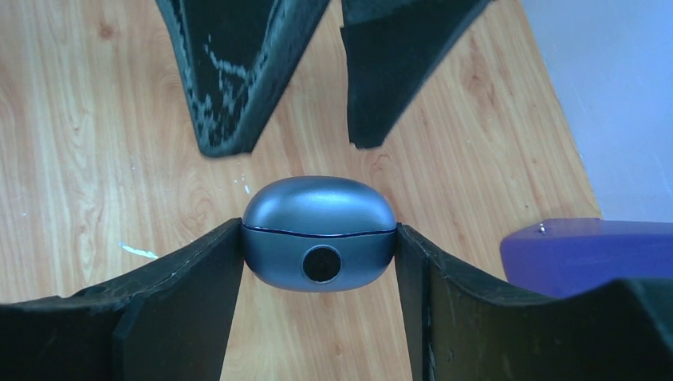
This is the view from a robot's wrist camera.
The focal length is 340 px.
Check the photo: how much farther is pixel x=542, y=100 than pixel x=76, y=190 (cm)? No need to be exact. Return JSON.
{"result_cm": 23}
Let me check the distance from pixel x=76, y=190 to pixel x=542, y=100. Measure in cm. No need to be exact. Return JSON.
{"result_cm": 59}
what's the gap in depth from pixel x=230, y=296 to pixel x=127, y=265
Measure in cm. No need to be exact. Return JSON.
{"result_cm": 16}
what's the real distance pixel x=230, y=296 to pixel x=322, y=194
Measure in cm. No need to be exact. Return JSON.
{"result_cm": 5}
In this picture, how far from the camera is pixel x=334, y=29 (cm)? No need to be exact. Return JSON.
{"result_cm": 41}
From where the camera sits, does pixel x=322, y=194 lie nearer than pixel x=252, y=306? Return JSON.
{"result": true}
